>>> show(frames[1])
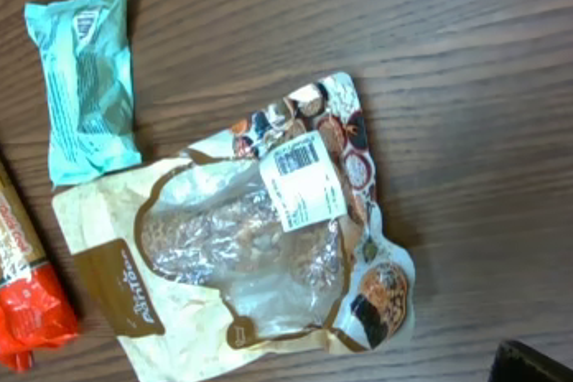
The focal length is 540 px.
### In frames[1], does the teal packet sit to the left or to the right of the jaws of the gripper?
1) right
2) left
2)

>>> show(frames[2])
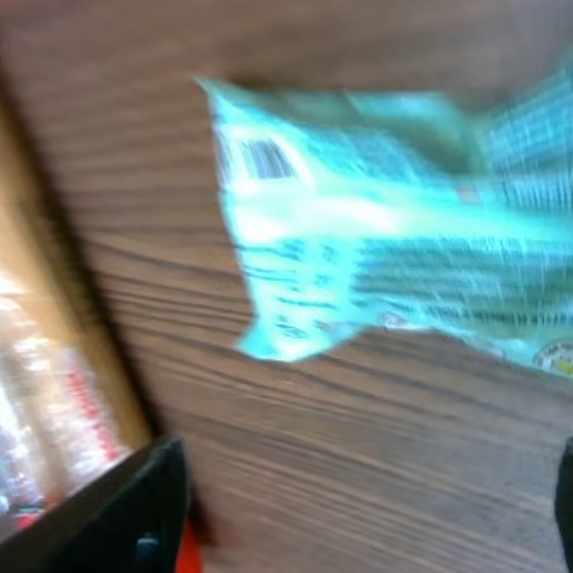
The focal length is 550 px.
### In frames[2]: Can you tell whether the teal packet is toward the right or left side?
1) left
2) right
2)

